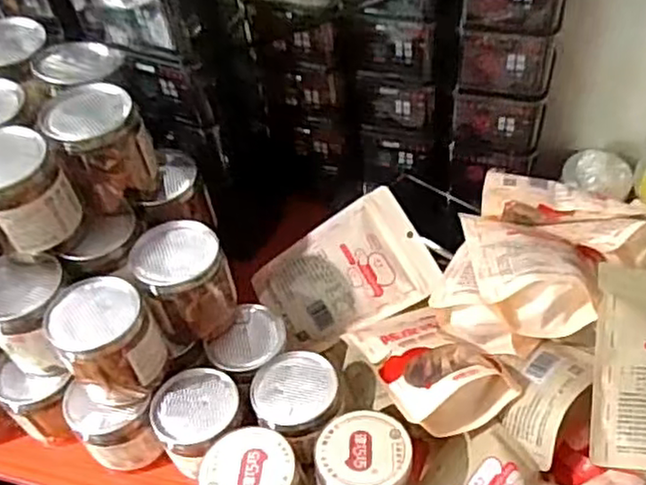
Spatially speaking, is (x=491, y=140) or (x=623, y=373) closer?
(x=623, y=373)

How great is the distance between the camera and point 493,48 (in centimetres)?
66.2

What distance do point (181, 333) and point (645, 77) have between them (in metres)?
0.559

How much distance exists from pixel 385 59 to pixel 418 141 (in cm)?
10.1

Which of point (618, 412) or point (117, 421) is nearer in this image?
point (618, 412)

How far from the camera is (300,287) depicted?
2.377ft

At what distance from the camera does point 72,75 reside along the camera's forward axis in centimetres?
69.9

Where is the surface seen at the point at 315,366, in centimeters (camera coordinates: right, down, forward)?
(-0.4, 11.9, 62.0)

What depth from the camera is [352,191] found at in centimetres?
83.4

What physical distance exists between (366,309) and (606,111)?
0.362 meters

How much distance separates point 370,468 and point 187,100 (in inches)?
15.35

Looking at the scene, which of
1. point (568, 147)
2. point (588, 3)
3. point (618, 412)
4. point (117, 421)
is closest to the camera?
point (618, 412)

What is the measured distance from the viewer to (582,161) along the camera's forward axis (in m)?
0.741

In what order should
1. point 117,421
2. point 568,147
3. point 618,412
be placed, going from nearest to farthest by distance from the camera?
point 618,412 < point 117,421 < point 568,147

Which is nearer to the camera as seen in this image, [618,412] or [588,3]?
[618,412]

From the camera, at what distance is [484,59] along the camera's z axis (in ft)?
2.211

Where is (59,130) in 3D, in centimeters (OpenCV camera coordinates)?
(-22.1, -9.0, 62.4)

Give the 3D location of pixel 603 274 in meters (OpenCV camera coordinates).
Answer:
(0.254, 0.029, 0.582)

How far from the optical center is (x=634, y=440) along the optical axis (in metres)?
0.506

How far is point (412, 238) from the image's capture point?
28.72 inches

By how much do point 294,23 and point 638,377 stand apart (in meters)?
0.489

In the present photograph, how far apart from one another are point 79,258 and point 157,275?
89 mm

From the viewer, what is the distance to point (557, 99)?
2.572ft
